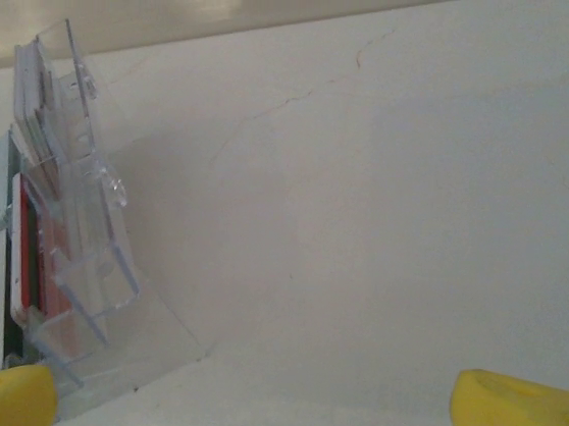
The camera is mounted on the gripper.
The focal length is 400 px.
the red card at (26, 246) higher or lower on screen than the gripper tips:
Higher
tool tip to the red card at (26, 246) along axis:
3.5 in
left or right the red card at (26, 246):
Left
